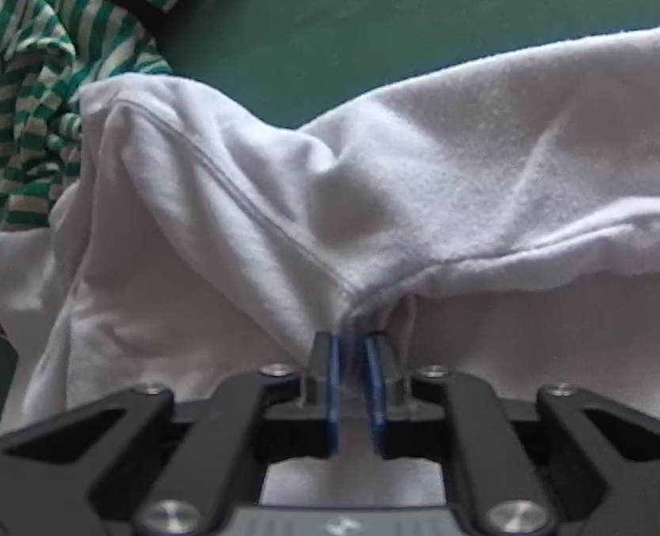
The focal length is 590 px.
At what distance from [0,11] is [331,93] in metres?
0.270

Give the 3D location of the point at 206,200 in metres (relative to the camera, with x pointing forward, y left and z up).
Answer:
(0.195, 0.042, 0.022)

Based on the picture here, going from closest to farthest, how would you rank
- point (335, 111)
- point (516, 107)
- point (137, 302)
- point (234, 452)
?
point (234, 452)
point (516, 107)
point (335, 111)
point (137, 302)

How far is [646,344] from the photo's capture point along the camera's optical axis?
5.05 inches

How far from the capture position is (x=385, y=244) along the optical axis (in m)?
0.157

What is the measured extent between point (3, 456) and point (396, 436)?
0.062m

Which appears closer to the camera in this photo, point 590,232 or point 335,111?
point 590,232

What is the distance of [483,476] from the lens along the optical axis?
0.071m

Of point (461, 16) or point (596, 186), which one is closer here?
point (596, 186)

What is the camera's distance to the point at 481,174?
0.503 feet

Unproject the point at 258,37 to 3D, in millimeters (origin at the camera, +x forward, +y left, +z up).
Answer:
(294, 39, 122)

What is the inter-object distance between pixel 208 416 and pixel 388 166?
0.099 meters

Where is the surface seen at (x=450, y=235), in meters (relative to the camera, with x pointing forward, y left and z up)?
(0.148, -0.031, 0.008)

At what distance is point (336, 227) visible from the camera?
0.169m

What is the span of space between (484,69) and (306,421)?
0.369 feet

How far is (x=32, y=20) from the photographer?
0.337 meters

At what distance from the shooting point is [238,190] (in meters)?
0.191

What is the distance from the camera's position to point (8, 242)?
0.321 meters

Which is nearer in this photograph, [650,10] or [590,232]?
[590,232]

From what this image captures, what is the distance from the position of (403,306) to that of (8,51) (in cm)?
33.9

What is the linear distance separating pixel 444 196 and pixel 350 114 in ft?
0.161

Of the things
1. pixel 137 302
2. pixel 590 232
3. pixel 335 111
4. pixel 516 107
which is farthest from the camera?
pixel 137 302

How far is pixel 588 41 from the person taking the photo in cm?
13.7
